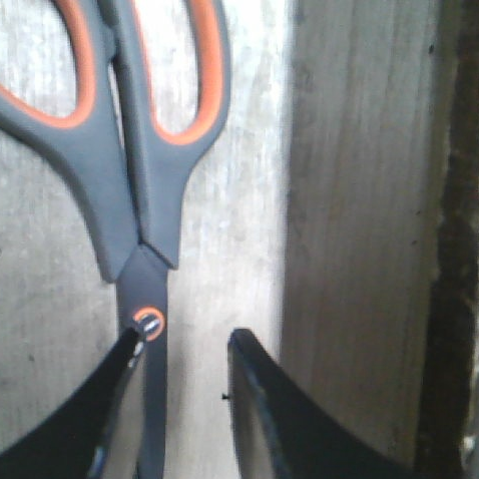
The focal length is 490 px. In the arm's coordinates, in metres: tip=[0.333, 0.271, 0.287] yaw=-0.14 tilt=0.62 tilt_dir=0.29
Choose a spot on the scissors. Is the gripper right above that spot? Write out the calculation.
Scissors: pixel (125, 150)
Spot straight below the gripper: (119, 318)
Gap right in the picture: about 0.003 m
Gap up in the picture: about 0.053 m
Picture right, in the arm's axes = (cos(yaw), sin(yaw)) = (cos(-0.14), sin(-0.14)) = (0.990, -0.140)
Picture up, in the arm's axes = (-sin(yaw), cos(yaw)) = (0.140, 0.990)
Move = gap right * picture right + gap up * picture up = 0.003 * (0.990, -0.140) + 0.053 * (0.140, 0.990) = (0.010, 0.052) m
New position = tip + move = (0.333, 0.271) + (0.010, 0.052) = (0.343, 0.323) m
Length of the move = sqrt(0.010^2 + 0.052^2) = 0.053 m
Lined up (within 0.02 m)? 0.053 >= 0.02, so no
